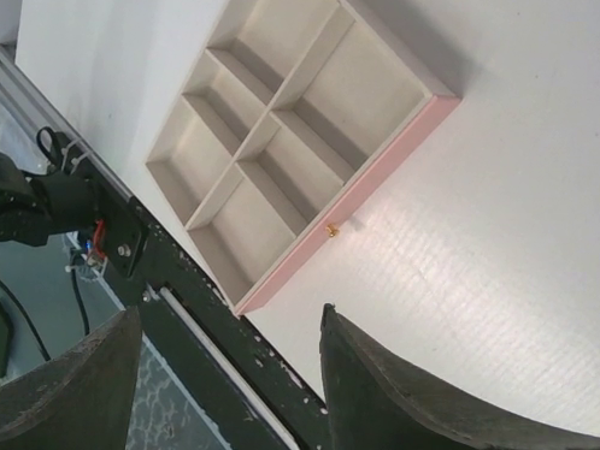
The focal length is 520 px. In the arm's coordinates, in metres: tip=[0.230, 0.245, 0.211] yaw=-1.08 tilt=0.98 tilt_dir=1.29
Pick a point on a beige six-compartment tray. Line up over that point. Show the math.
Beige six-compartment tray: pixel (310, 105)
Going straight down, the gripper lands at: (499, 224)
Offset right in the picture ≈ -0.132 m
Offset up in the picture ≈ 0.064 m
Picture right, in the arm's axes = (cos(yaw), sin(yaw)) = (cos(-1.08), sin(-1.08)) = (0.471, -0.882)
Picture up, in the arm's axes = (-sin(yaw), cos(yaw)) = (0.882, 0.471)
Move = offset right * picture right + offset up * picture up = -0.132 * (0.471, -0.882) + 0.064 * (0.882, 0.471) = (-0.006, 0.147) m
Goal = tip + move = (0.230, 0.245) + (-0.006, 0.147) = (0.224, 0.392) m
Length of the move = sqrt((-0.006)^2 + 0.147^2) = 0.147 m
Lined up to begin with (within 0.02 m)? 0.147 >= 0.02, so no
